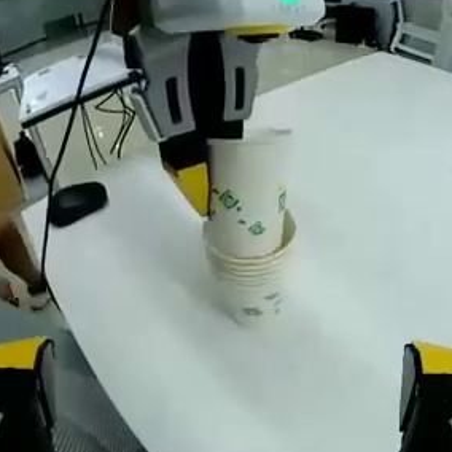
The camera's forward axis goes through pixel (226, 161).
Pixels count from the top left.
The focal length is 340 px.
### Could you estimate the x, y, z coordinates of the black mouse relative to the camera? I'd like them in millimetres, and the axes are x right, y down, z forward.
(-215, 30, 456)

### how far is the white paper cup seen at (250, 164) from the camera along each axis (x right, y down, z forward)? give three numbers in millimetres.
(16, -10, 208)

